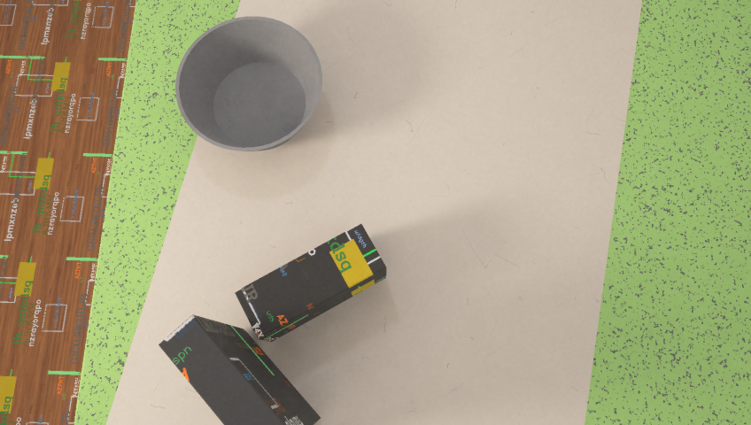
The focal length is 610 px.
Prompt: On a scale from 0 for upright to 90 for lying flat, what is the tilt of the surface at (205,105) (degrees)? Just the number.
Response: 21

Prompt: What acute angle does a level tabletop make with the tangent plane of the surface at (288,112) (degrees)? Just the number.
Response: 0

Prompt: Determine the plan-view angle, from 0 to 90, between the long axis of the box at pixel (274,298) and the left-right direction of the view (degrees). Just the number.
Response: 29

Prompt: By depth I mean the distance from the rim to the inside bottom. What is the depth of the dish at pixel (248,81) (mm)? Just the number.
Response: 38

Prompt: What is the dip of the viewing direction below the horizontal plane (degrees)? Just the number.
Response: 76

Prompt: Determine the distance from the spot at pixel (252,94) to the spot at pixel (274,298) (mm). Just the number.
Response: 173

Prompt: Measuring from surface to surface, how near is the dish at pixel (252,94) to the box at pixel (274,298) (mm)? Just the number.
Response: 79

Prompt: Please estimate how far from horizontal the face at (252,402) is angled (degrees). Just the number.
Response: 0

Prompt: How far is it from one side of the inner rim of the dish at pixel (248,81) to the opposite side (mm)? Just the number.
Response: 101

